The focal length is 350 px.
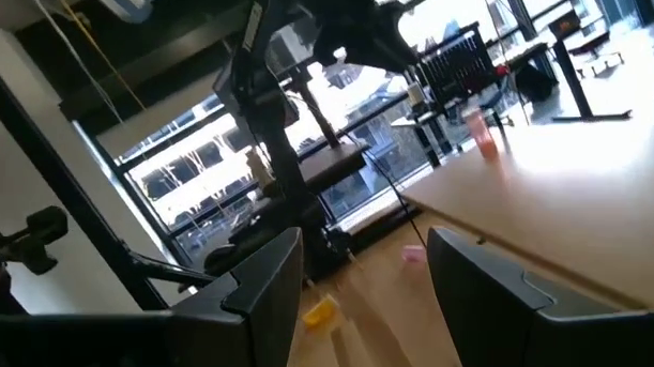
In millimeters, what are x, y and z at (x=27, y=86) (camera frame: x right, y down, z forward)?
(-2385, -776, 2808)

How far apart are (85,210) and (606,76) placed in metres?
4.229

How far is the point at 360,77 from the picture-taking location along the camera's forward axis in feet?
11.919

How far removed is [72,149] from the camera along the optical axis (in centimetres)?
291.0

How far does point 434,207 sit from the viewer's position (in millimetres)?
410

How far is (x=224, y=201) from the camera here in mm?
3419

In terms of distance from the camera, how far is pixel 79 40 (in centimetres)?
298.4

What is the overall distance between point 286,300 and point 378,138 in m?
3.737

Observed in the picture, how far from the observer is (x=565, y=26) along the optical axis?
2364 millimetres

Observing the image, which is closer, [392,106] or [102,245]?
[102,245]

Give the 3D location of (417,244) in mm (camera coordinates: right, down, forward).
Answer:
(177, 118, 669)

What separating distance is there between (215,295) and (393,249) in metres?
0.670

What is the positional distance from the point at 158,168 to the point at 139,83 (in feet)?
2.520

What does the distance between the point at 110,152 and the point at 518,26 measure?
13.618ft

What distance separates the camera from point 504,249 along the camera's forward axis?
27.5cm

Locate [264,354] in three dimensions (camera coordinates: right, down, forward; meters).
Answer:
(-0.012, 0.033, 0.068)

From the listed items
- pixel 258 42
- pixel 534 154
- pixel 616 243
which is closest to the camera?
pixel 616 243

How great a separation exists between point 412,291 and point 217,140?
3.066 metres

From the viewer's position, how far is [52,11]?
2.914m

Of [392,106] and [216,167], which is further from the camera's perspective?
[392,106]

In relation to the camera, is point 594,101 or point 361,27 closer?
point 361,27

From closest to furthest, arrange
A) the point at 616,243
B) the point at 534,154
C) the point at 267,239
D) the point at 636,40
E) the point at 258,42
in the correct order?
the point at 616,243, the point at 534,154, the point at 258,42, the point at 267,239, the point at 636,40

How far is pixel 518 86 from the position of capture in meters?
3.401
